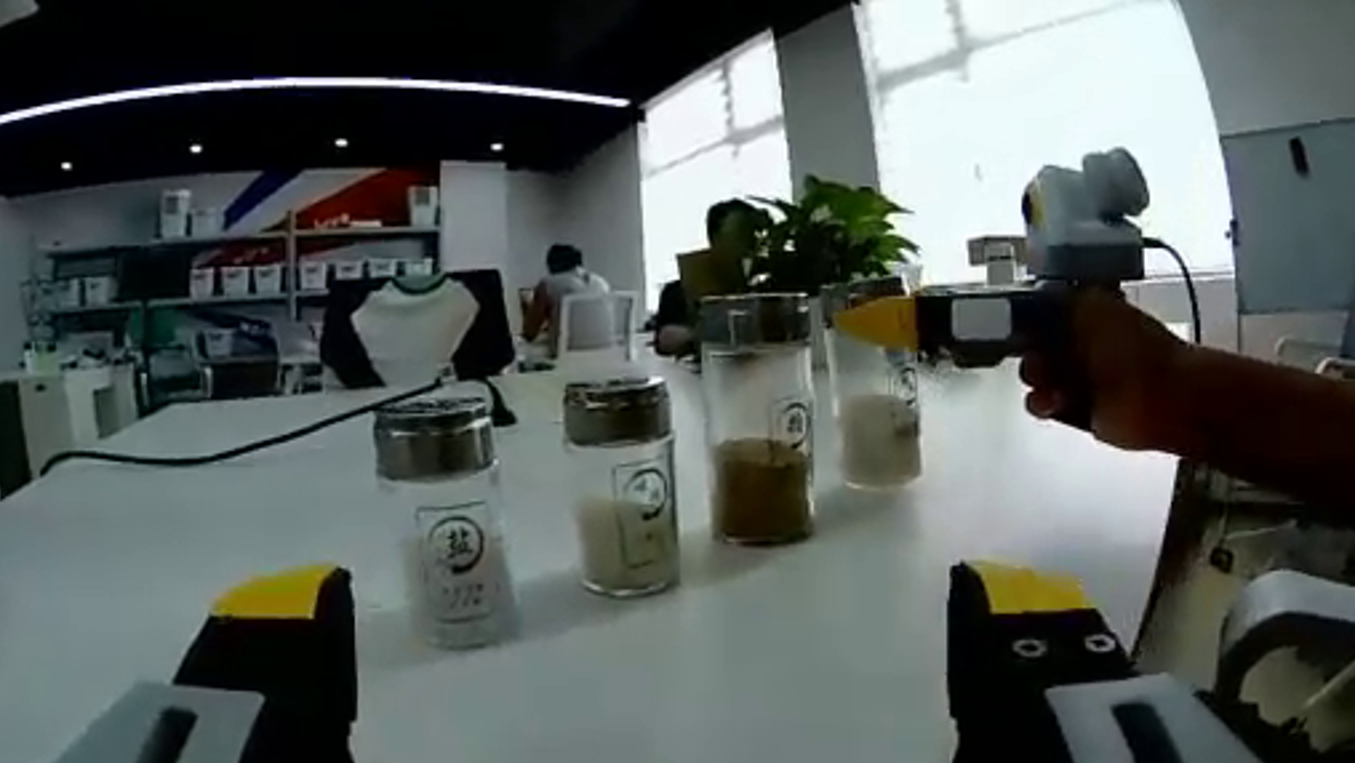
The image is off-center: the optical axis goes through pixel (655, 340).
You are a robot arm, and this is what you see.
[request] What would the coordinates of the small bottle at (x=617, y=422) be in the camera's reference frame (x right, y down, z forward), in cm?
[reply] (-1.5, 3.7, 21.4)
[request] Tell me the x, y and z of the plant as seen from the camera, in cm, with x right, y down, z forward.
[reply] (30.4, -16.0, 96.6)
